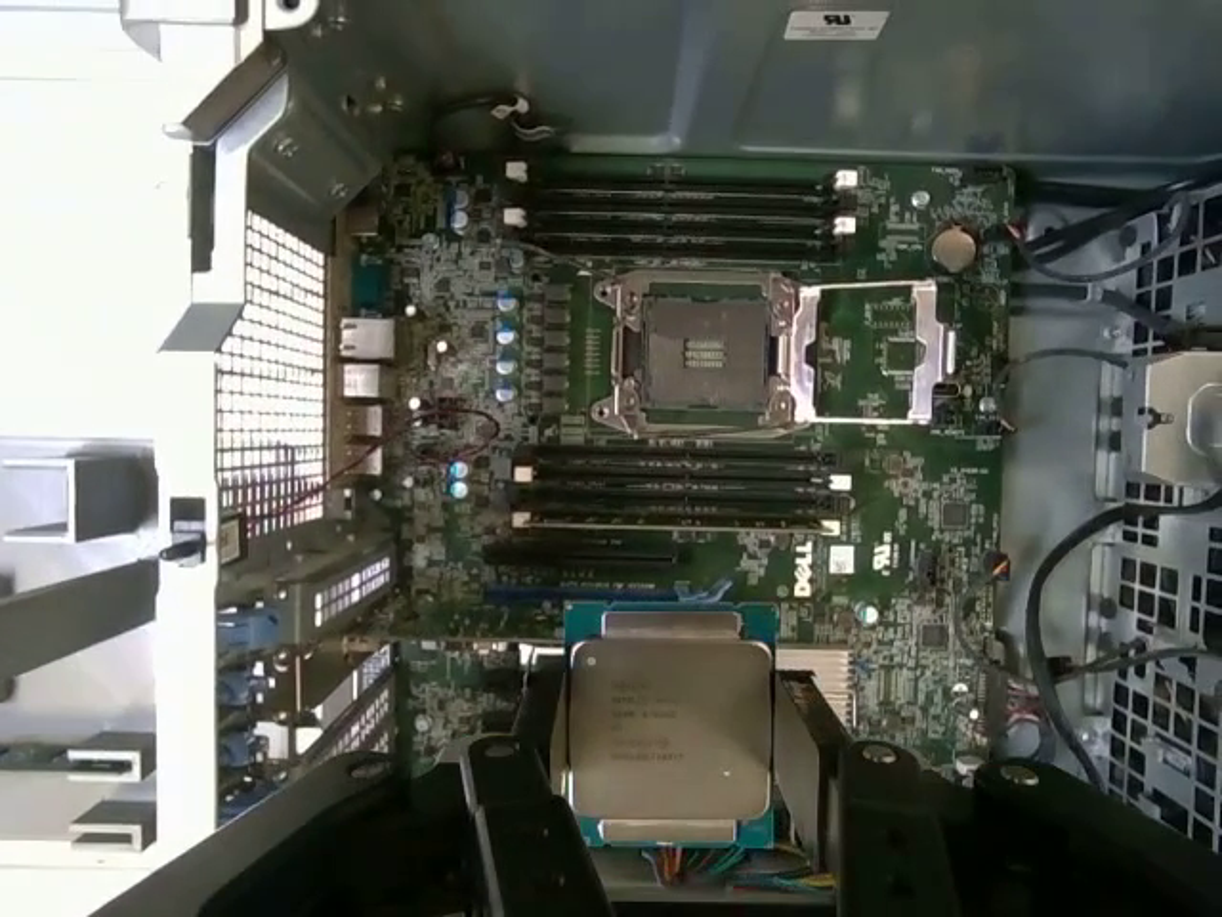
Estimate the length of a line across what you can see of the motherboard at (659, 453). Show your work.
Real size ~ 30.3 cm
Endpoints: (349, 440), (999, 468)
Size in the image = sqrt((999 - 349)**2 + (468 - 440)**2) = 651 px
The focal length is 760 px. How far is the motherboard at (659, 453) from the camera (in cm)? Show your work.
Distance = focal length * real size / size in the image = 760 * 30.3 / 651 = 35.4 cm
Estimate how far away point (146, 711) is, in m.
0.380
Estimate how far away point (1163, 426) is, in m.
0.272
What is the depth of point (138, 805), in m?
0.375
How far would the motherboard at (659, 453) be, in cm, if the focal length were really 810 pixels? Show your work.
Distance = focal length * real size / size in the image = 810 * 30.3 / 651 = 37.7 cm
